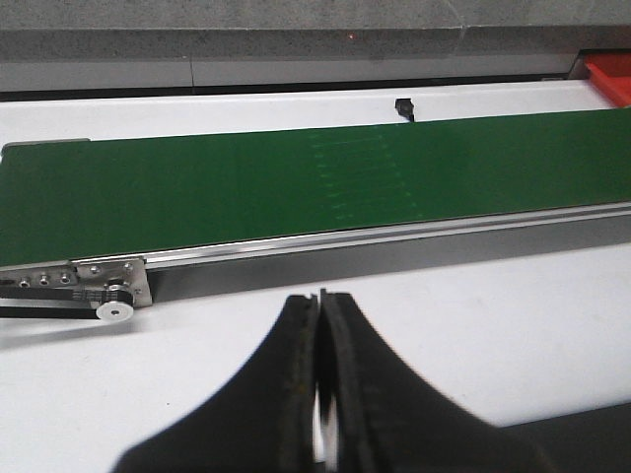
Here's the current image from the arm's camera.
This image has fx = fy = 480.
Question: How far does the spot at (108, 405) lie from the point of view of this shot in centimetres?
Answer: 37.1 cm

Question: Which one is deeper in the image, the spot at (538, 101) or the spot at (471, 393)?
Answer: the spot at (538, 101)

Question: Tell me the distance between the camera and the spot at (37, 129). I need it in centimetres.
Answer: 58.7 cm

Question: The spot at (36, 332) or the spot at (525, 226), farther from camera?
Answer: the spot at (525, 226)

